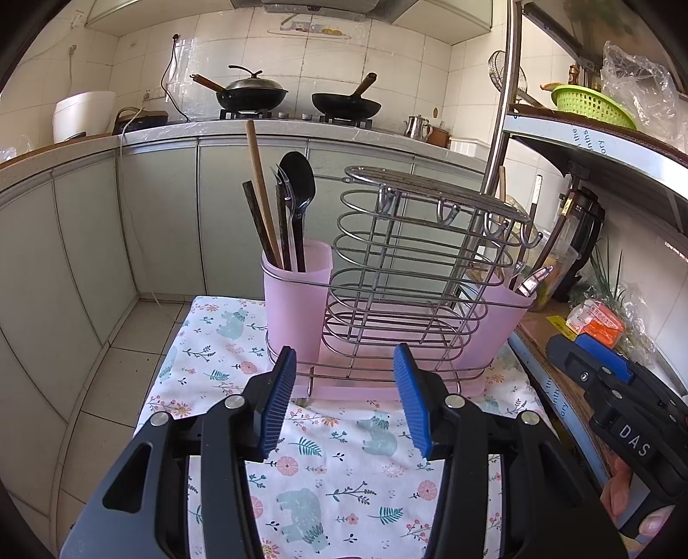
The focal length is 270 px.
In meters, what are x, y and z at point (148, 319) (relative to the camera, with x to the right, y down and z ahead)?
(-0.858, 0.155, 0.926)

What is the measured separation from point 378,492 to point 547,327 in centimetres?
45.4

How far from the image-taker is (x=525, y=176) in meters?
0.766

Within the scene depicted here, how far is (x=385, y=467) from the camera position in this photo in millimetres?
215

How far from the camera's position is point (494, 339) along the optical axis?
0.816ft

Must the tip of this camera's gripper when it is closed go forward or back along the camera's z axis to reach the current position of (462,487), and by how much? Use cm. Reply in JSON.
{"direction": "back", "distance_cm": 8.8}

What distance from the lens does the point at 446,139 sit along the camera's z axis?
1.125 meters

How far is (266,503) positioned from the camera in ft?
0.543

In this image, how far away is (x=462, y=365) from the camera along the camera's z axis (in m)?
0.276

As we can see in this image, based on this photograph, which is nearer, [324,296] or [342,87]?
[324,296]

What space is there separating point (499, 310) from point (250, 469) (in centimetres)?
28.6

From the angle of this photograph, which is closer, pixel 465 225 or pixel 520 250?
pixel 520 250

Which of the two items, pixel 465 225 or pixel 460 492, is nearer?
pixel 460 492

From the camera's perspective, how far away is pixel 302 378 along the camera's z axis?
262 mm

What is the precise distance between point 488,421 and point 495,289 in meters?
0.195

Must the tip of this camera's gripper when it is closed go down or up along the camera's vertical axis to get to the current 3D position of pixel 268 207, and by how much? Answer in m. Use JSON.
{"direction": "up", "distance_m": 0.096}

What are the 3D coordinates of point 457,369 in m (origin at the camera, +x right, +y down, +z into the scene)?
(0.132, 0.099, 0.277)

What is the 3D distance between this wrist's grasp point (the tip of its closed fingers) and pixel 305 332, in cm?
10.8

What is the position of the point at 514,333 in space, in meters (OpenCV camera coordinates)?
(0.320, 0.094, 0.417)

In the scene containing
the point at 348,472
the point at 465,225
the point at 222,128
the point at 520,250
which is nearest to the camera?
the point at 348,472

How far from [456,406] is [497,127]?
24.04 inches

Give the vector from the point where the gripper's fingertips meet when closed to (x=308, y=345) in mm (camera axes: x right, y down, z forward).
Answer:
(-33, 24, 116)

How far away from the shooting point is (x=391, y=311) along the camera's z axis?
1.258ft

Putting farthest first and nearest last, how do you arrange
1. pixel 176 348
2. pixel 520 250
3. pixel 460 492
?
1. pixel 176 348
2. pixel 520 250
3. pixel 460 492

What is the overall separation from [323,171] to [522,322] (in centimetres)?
76.8

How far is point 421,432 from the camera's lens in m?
0.071

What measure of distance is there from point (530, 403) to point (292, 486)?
32.8 centimetres
